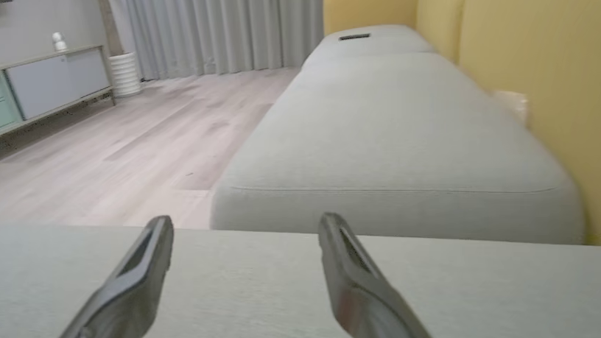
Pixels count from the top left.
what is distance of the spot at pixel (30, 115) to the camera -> 207.0 cm
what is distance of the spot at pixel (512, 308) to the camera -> 28.4 cm
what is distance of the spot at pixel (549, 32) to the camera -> 74.0 cm
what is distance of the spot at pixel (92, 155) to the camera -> 182.5 cm
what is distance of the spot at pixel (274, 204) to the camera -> 58.7 cm
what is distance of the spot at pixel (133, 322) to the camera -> 7.4 cm
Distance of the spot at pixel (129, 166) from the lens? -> 161.9 cm
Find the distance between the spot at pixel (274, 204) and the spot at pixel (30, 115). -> 225.4 cm
